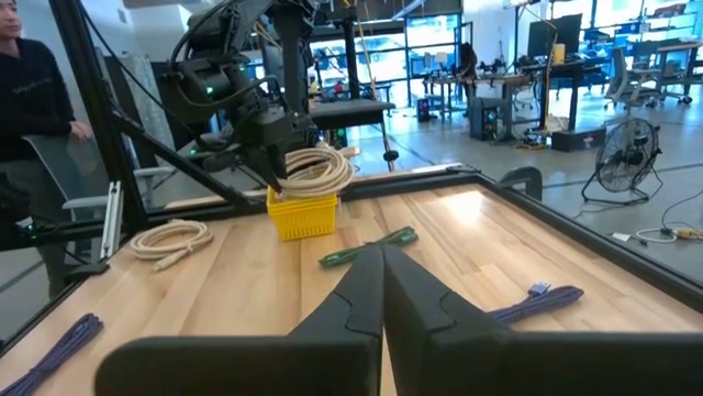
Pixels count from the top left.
- the surface at (635, 135) z-depth (centimetres): 274
- the surface at (271, 197) vs the surface at (571, 209) closest: surface at (271, 197)
- nearest pick (the surface at (435, 331), the surface at (702, 320)): surface at (435, 331)
